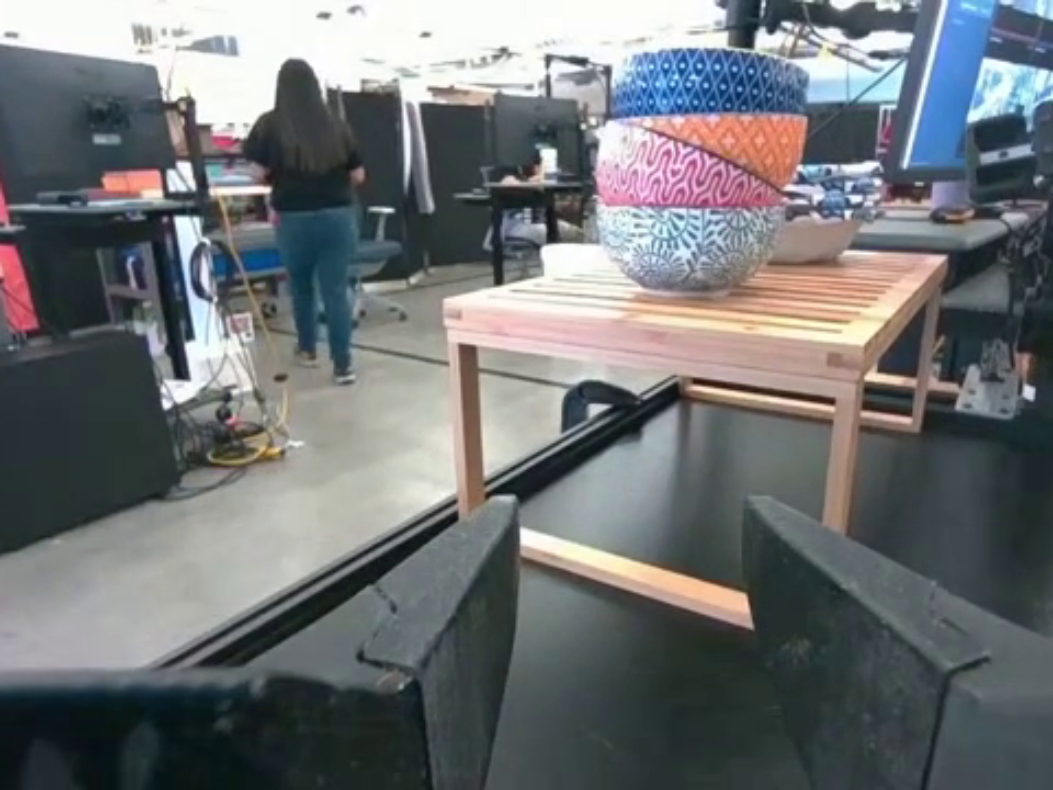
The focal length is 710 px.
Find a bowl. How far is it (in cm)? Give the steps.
Location: (689, 251)
Edges: (606, 249), (770, 251)
Apparent span = sqrt((770 - 606)^2 + (251 - 249)^2) = 164 px
True span: about 9.8 cm
Distance = focal length * true span / apparent span = 710 * 9.8 / 164 = 42.4 cm
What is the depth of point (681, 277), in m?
0.421
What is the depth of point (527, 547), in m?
0.475
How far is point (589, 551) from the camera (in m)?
0.465
